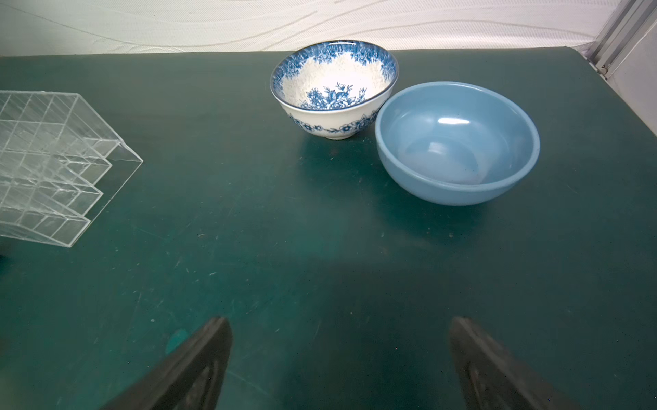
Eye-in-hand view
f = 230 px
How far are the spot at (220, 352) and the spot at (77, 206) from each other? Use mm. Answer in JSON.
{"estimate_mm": 247}
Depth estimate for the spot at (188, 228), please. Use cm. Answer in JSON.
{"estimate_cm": 19.7}
